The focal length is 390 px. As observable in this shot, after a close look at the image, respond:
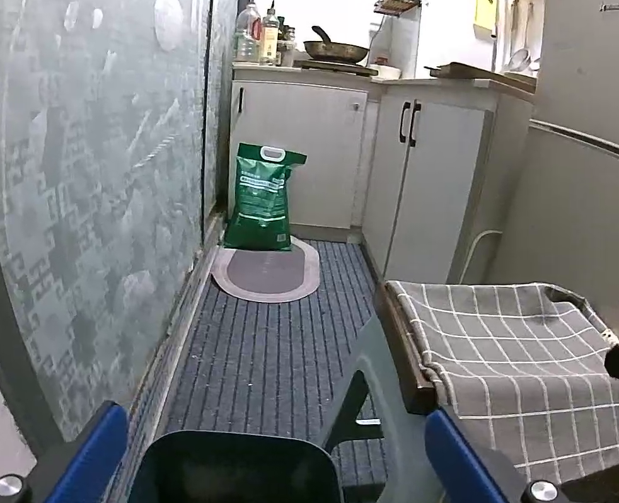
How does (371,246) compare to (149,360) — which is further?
(371,246)

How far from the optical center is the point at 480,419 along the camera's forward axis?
249 mm

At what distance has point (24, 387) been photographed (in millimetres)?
258

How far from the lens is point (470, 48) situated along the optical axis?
1383 millimetres

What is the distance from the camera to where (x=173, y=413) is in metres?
0.748

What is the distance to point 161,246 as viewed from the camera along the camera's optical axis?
0.754 metres

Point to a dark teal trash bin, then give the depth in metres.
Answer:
[235,467], 0.418 metres

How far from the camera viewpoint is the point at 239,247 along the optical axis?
5.050 feet

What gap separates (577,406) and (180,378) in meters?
0.823

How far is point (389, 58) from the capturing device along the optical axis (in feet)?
5.916

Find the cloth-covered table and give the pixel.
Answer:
[516,361]

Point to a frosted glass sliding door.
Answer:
(100, 145)

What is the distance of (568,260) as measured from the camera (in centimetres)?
50.5

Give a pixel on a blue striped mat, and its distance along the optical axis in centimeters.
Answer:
(277,336), 106.1 centimeters

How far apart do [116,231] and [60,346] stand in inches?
8.26

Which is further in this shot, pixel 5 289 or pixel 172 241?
pixel 172 241

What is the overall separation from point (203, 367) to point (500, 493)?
0.917 m

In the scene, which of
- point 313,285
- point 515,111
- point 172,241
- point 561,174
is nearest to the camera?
point 561,174

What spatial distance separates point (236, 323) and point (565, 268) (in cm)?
86.6

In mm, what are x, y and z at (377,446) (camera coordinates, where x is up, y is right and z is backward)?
(-409, 154, -743)

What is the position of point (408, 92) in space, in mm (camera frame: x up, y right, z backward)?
(520, 325, -1159)

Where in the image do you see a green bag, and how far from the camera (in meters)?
(264,197), 1.512 meters
